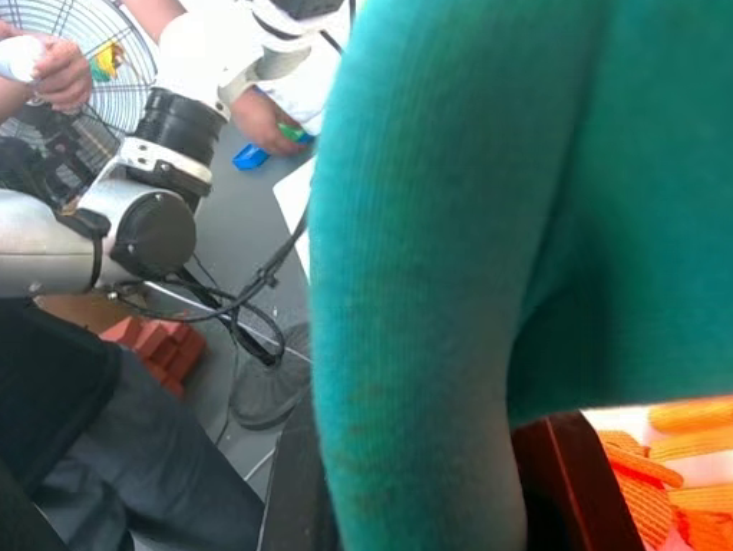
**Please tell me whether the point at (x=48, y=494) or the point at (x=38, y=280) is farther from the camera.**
The point at (x=48, y=494)

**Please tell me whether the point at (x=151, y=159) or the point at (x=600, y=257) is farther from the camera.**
The point at (x=151, y=159)

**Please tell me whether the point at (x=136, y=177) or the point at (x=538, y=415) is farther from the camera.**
The point at (x=136, y=177)

